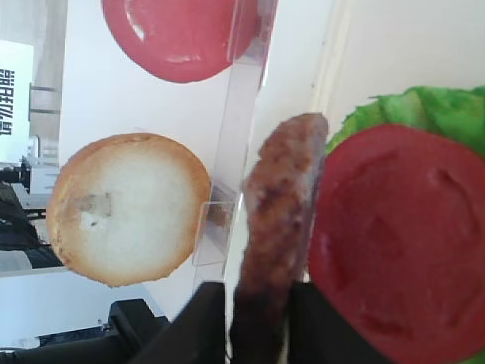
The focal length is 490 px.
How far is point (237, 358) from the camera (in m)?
0.12
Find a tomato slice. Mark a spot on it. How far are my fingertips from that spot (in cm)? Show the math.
Where the fingertips would meet: at (256, 313), depth ≈ 12.2 cm
Tomato slice: at (173, 32), depth ≈ 24.7 cm
Ahead = object depth - fingertip depth = 24.7 - 12.2 = 12.5 cm
Right of the fingertips ≈ -4.2 cm
Down from the fingertips ≈ -11.6 cm
Distance = √(ahead² + right² + down²) = √(12.5² + (-4.2)² + (-11.6)²) = 17.6 cm
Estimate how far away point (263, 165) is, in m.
0.12
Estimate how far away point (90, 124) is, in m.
0.55
